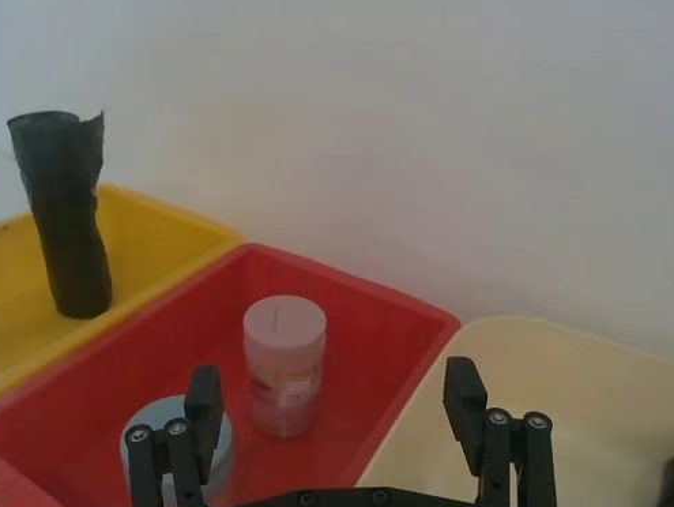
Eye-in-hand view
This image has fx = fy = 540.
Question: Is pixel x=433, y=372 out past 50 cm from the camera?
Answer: No

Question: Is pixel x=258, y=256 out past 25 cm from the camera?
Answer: Yes

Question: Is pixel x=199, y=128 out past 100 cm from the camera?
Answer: No

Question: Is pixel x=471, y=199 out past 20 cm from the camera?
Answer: Yes

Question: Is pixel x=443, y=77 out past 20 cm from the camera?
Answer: Yes

